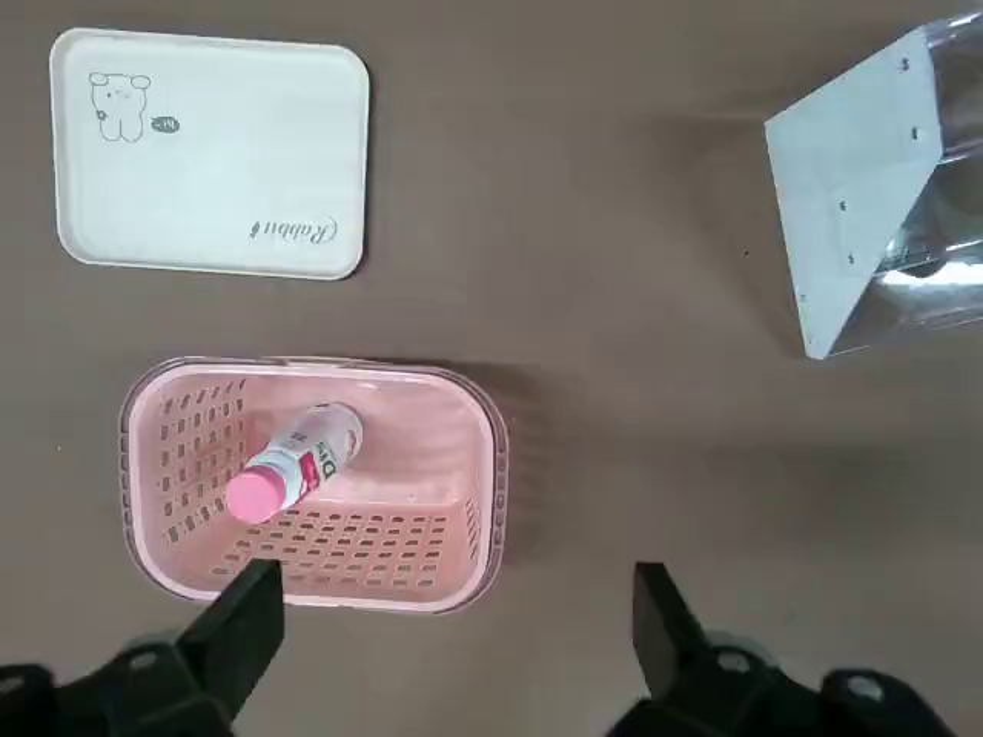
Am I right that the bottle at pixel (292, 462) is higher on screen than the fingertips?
yes
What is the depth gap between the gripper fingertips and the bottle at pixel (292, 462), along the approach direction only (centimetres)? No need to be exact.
29 centimetres
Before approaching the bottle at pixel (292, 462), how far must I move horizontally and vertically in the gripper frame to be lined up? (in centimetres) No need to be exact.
left by 15 centimetres; down by 5 centimetres
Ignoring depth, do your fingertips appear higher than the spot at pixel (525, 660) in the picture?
yes
